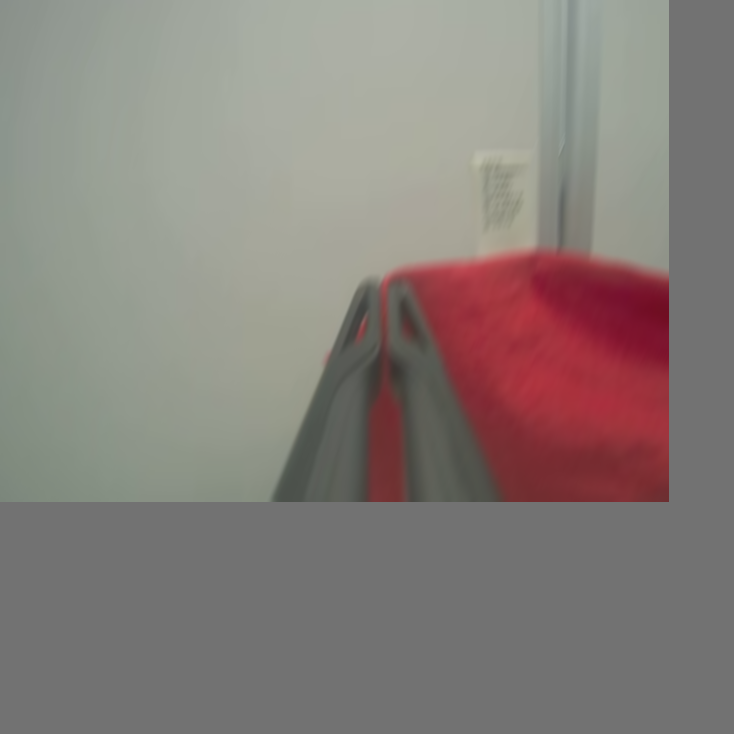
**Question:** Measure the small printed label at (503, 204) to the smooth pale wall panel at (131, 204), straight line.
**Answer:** Roughly 39.5 centimeters

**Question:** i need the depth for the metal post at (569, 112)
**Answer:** Roughly 39.4 centimeters

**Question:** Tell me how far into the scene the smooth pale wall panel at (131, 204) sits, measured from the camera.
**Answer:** Roughly 40.6 centimeters

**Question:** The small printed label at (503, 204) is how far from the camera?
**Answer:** Roughly 40.7 centimeters

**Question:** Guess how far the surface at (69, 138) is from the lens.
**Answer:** Roughly 39.4 centimeters

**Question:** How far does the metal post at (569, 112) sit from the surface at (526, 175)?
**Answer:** Roughly 9.0 centimeters

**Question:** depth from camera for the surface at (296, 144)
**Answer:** Roughly 39.6 centimeters

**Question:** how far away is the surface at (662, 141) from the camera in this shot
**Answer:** Roughly 39.4 centimeters

